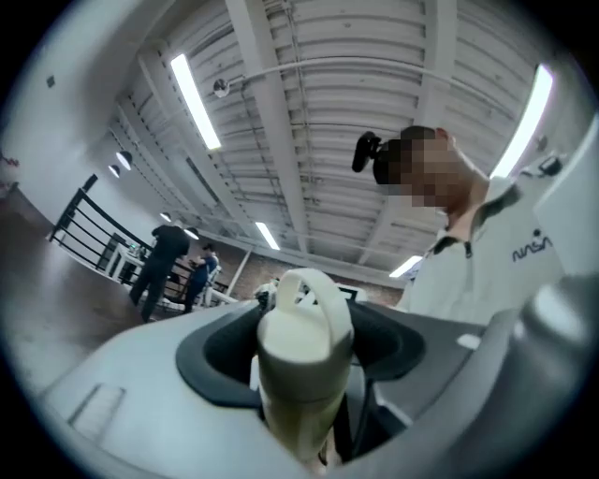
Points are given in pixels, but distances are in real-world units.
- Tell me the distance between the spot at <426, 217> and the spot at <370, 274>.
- ~7.7 ft
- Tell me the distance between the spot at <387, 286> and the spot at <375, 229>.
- ~7.7 ft
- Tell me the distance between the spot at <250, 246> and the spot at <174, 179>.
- ~10.5 ft
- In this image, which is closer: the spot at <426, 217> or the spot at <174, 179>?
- the spot at <426, 217>
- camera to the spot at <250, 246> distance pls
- ~15.6 ft
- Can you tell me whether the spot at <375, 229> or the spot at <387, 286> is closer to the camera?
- the spot at <375, 229>
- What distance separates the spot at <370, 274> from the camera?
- ~12.6 ft
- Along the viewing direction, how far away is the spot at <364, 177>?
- ~6.3 ft
